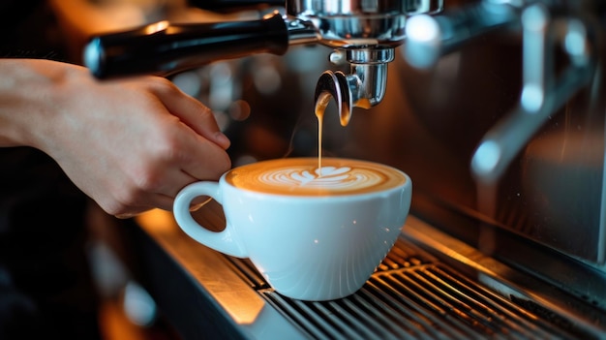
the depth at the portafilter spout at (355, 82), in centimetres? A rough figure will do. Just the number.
57
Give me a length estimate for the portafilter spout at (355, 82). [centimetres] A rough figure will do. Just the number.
5
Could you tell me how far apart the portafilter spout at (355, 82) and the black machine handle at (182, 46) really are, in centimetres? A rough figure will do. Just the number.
10
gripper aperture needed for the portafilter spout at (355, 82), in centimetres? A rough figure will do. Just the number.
3
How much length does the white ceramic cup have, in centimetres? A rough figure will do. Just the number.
12
